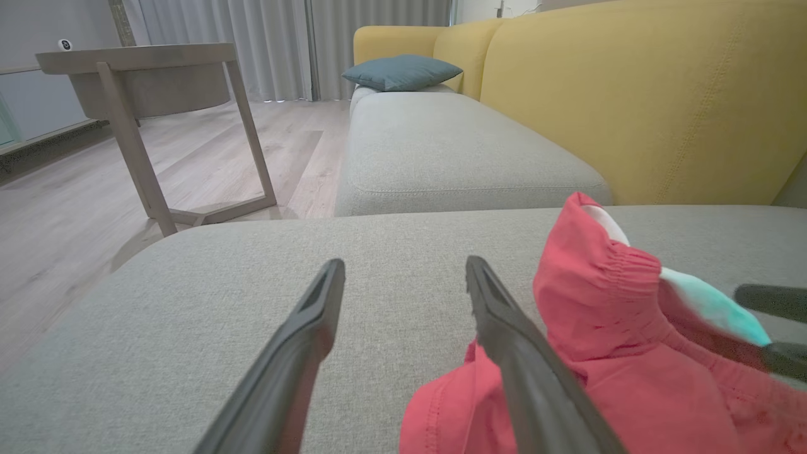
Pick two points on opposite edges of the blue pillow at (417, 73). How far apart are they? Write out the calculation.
Actual size ~ 64.4 cm
Edge pixels: (343, 73), (461, 73)
Apparent size = 461 - 343 = 118 px
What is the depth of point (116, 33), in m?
2.334
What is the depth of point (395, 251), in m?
0.324
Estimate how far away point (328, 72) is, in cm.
327.3
